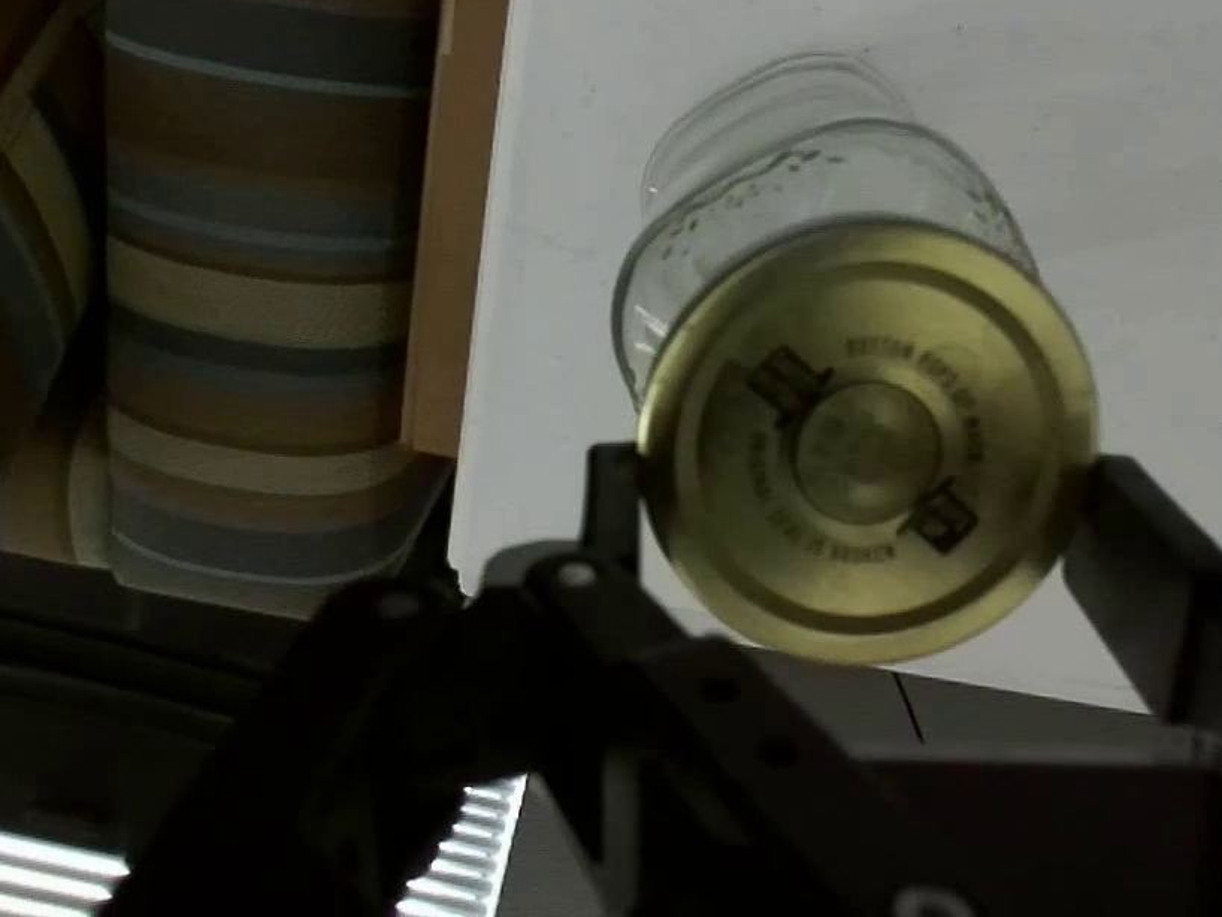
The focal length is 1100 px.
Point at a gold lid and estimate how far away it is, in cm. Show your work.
Location: (865, 436)
Edges: (640, 441), (1094, 441)
Span in the image = 1094 − 640 = 454 px
True span ≈ 6.6 cm
Distance = focal length × true span / span in the image = 1100 × 6.6 / 454 = 16.0 cm
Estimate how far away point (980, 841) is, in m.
0.086
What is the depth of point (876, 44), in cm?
31.7
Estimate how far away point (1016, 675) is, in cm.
41.3
